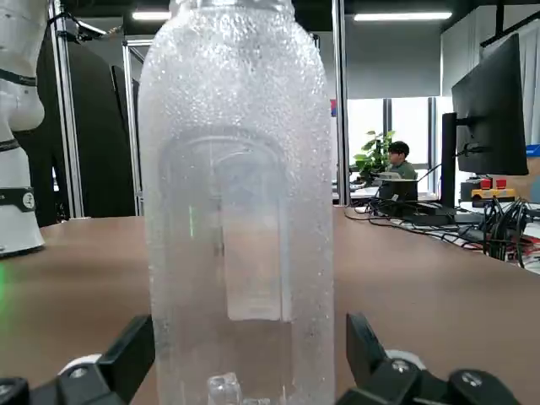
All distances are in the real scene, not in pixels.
From pixel (x=170, y=24), how far is pixel (x=429, y=284)?
Answer: about 45.6 cm
What depth does the camera see pixel (x=163, y=60) at?
Answer: about 11.8 cm
What is the depth value of pixel (x=490, y=158)?
Answer: about 86.4 cm
How far does pixel (x=19, y=74) lie from the point of view of this shot?
Answer: about 74.8 cm
Estimate the distance between the camera and pixel (x=163, y=391).
Answer: about 14.6 cm
Distance of pixel (x=163, y=391) relative to pixel (x=163, y=60)?
Answer: about 14.0 cm
